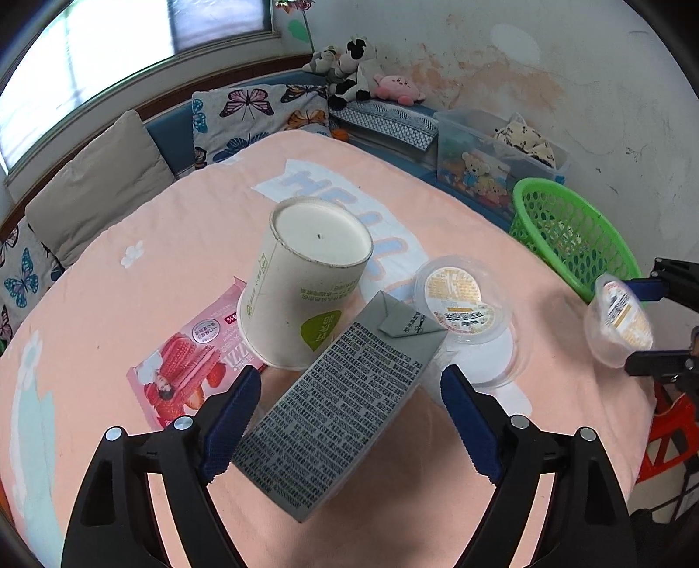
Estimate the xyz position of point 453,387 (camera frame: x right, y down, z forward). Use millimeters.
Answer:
(41, 35, 97)

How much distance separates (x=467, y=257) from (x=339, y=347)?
6.69 inches

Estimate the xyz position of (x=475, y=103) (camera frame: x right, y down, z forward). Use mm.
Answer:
(485, -747, 750)

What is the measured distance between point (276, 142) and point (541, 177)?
2.160 ft

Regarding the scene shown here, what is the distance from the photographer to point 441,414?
152 mm

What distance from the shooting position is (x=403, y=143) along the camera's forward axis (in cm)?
89.7

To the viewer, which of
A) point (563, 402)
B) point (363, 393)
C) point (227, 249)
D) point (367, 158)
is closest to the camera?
point (363, 393)

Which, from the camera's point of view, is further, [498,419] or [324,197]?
[324,197]

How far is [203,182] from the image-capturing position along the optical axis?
0.33 metres

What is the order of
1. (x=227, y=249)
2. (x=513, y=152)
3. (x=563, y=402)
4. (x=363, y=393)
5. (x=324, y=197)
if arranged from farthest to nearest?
1. (x=513, y=152)
2. (x=324, y=197)
3. (x=227, y=249)
4. (x=563, y=402)
5. (x=363, y=393)

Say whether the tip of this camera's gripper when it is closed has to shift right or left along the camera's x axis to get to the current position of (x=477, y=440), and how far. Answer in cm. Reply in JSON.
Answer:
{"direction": "right", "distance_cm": 4.3}

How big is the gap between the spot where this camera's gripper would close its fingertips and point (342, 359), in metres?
0.02

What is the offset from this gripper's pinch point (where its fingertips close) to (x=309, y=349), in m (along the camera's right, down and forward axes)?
(-0.022, -0.006, 0.017)

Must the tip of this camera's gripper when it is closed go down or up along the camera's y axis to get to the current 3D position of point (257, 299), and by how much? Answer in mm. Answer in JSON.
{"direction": "up", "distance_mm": 34}

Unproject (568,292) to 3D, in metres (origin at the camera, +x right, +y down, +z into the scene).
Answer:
(0.216, -0.005, 0.201)

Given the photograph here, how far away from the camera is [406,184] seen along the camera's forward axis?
298mm

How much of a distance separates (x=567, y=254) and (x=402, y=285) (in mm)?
415

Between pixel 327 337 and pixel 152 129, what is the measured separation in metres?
1.09

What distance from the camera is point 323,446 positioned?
89mm

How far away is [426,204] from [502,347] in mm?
174

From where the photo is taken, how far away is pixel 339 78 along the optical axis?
943 millimetres

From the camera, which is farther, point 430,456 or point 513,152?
point 513,152

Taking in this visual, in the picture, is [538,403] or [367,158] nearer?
[538,403]

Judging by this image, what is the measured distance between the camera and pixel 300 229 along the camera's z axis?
0.12 m

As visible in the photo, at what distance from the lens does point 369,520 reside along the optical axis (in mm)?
115

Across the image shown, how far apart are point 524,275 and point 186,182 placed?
0.46 metres

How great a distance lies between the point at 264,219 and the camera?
26.8 centimetres
